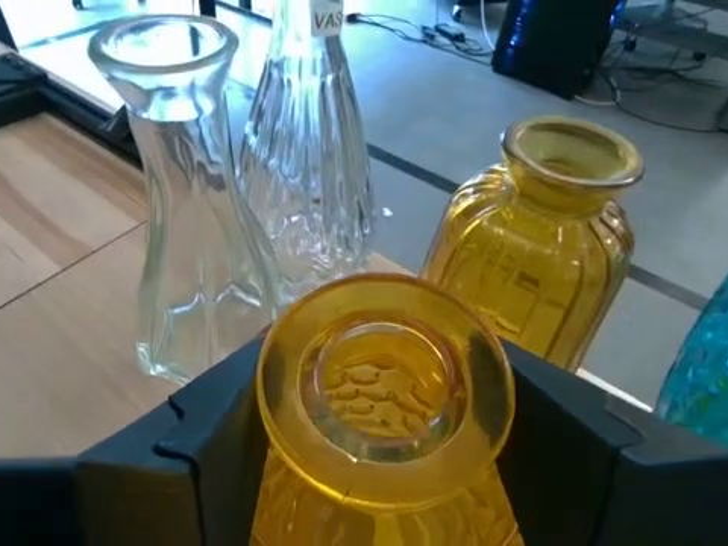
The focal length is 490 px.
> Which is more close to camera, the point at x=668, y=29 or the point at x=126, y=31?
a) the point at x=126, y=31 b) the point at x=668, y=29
a) the point at x=126, y=31
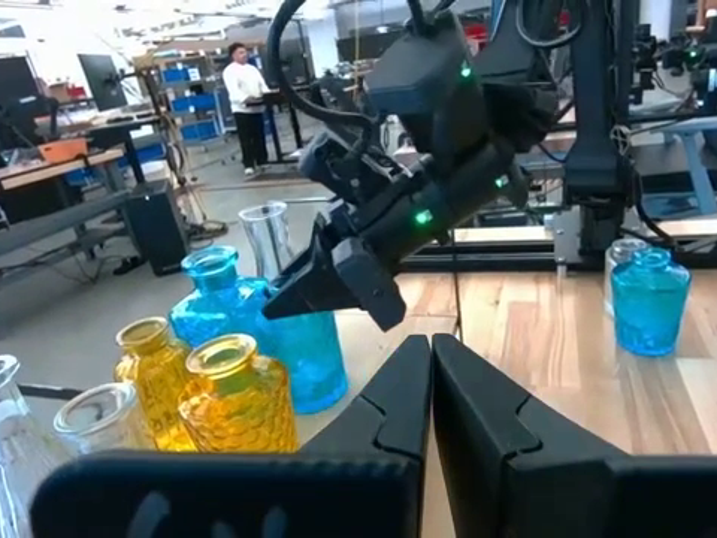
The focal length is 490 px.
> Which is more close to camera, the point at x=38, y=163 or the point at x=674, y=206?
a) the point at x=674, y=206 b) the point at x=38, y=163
a) the point at x=674, y=206
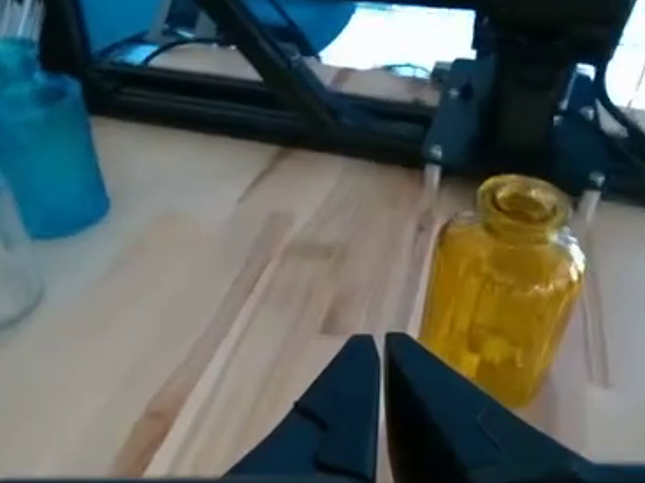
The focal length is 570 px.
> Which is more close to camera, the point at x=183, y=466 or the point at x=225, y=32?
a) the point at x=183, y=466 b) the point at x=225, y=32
a) the point at x=183, y=466
